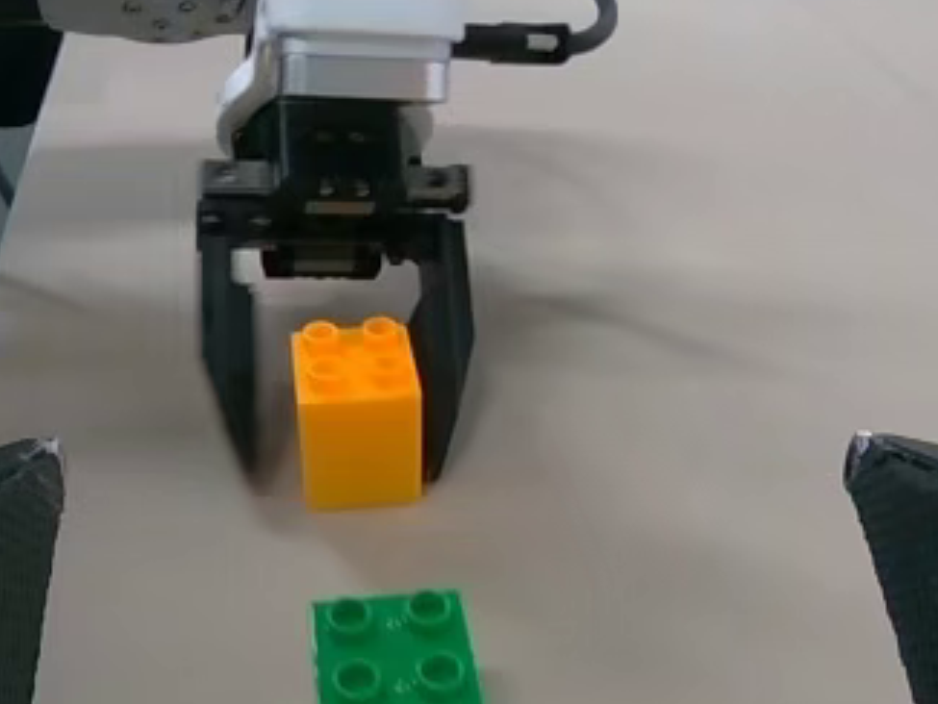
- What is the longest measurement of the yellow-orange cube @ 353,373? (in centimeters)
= 4.5
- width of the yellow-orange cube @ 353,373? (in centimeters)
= 3.0
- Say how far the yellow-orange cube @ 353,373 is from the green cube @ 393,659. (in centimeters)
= 8.8
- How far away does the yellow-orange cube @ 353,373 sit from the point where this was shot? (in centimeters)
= 27.7
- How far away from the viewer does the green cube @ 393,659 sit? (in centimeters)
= 20.4
